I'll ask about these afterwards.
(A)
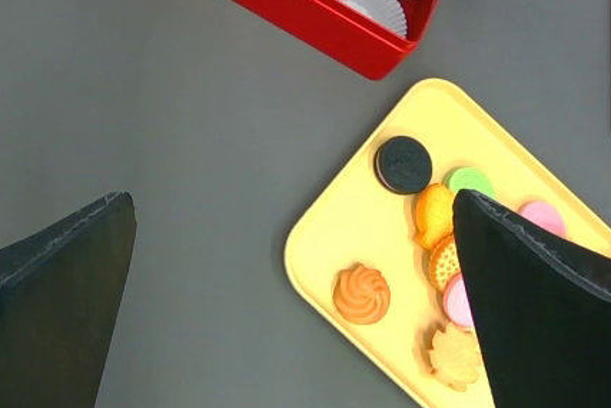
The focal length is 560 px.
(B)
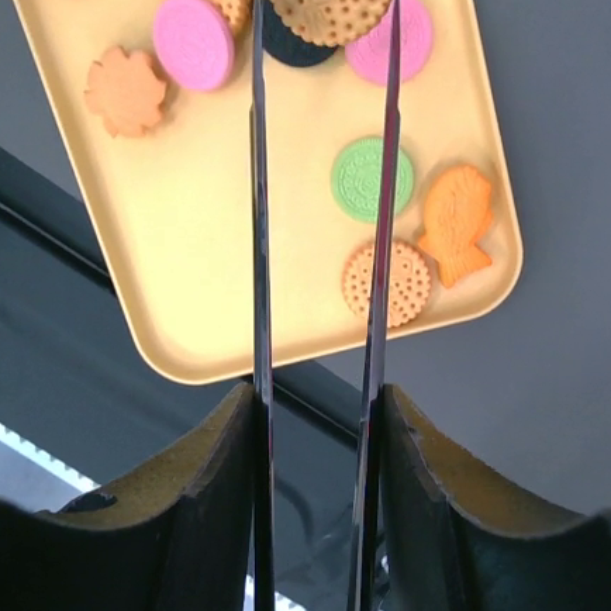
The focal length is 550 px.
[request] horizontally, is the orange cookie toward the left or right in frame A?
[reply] right
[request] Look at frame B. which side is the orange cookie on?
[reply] left
